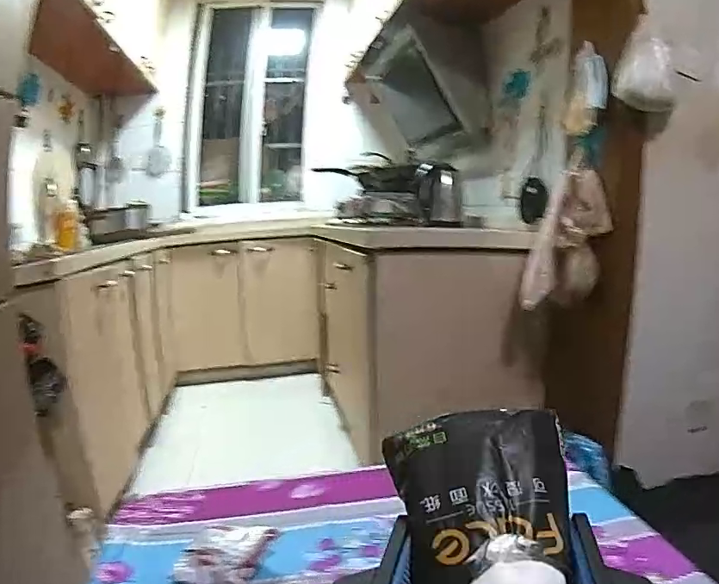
Input: Where along the depth axis is point (617, 58), counting from the camera? I need it in feet. Just the number.
Output: 3.6
Input: From this vantage point, how far off is point (503, 349)? I need it in feet. Just the number.
Output: 4.6
Input: How far does point (641, 421) lie from the point of view of this shot? I need it in feet. Just the number.
Output: 3.9
Input: camera distance: point (686, 338) less than point (228, 31)?
Output: Yes.
Input: What's the camera's distance to point (399, 76)? I need it in feet. Just the number.
Output: 7.3
Input: How far away from the viewer does point (179, 117) sit? I need it in feet. Just the number.
Output: 9.8
Input: dist point (686, 338) to point (399, 76)? I need it in feet. Just the number.
Output: 5.4
